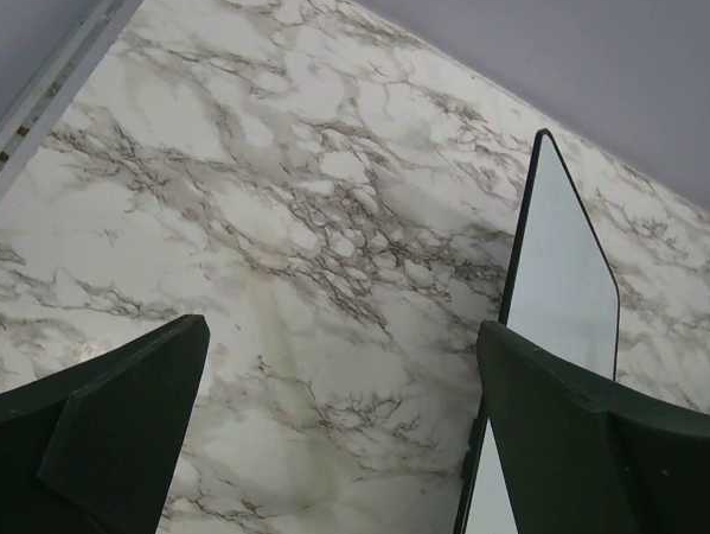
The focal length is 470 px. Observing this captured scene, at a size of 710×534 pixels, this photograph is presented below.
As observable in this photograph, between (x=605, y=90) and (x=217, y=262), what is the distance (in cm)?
58.9

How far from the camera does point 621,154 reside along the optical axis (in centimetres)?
74.5

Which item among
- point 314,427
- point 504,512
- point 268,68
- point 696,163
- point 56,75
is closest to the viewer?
point 504,512

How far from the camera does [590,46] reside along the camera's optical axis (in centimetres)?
60.6

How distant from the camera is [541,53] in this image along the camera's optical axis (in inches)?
24.94

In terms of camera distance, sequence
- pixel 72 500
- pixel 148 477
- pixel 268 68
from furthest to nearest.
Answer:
pixel 268 68, pixel 148 477, pixel 72 500

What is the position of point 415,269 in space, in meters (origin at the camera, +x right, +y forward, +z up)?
(0.067, 0.519, -0.003)

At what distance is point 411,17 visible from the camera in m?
0.63

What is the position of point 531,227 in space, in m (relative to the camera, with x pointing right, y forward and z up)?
(0.144, 0.377, 0.032)

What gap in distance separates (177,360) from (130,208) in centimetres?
34.3

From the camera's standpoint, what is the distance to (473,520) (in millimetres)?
268

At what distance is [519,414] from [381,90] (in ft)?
1.79

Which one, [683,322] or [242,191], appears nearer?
[242,191]

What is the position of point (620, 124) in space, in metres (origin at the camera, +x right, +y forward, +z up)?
(0.403, 0.699, 0.217)

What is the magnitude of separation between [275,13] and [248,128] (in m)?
0.17

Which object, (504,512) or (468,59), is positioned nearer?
(504,512)

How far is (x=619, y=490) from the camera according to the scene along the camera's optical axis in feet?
0.22

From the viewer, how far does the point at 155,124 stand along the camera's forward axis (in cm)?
45.7

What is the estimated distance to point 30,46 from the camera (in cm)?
42.4

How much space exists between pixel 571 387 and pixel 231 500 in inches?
14.19

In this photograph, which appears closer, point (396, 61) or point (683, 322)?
point (396, 61)

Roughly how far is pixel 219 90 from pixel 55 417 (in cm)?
48.3

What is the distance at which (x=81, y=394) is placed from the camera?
83mm
